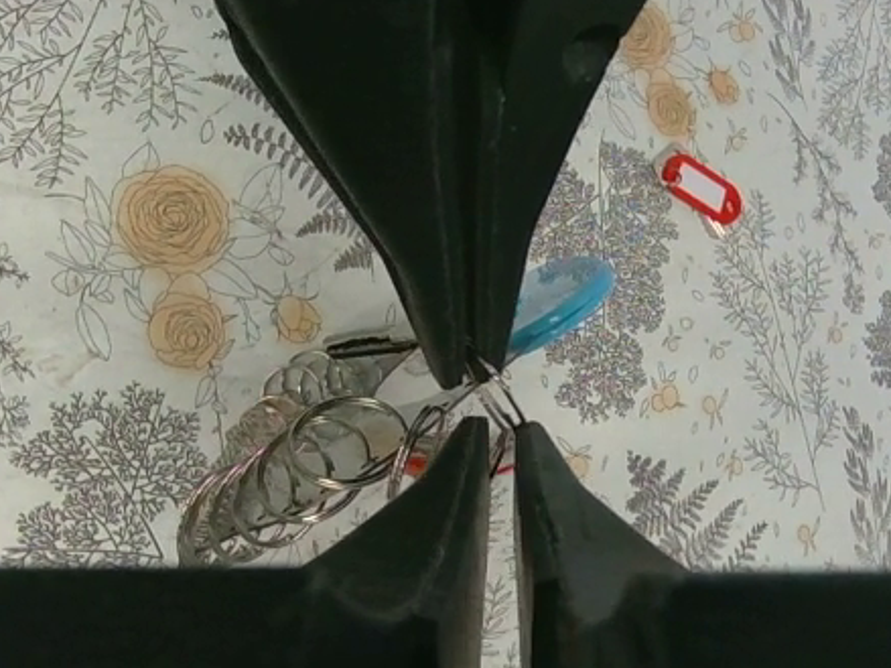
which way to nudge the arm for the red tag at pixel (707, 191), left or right right
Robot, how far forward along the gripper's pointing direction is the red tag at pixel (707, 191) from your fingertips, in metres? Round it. 0.23 m
